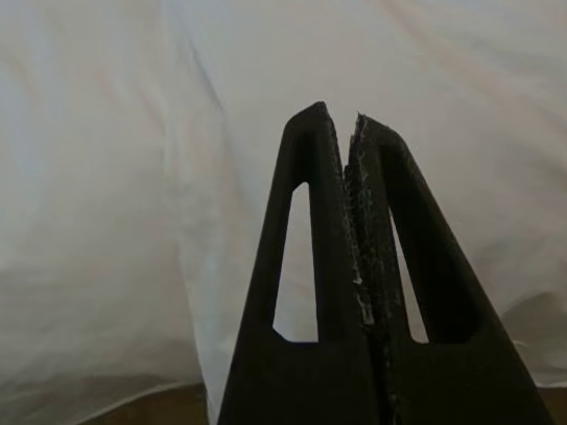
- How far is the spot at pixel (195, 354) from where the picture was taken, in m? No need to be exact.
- 0.48 m
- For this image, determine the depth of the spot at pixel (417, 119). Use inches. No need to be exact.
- 15 in
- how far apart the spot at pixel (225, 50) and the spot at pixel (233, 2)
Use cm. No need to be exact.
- 4 cm
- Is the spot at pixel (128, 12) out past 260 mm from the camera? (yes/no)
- yes
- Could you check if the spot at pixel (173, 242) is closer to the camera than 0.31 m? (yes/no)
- no
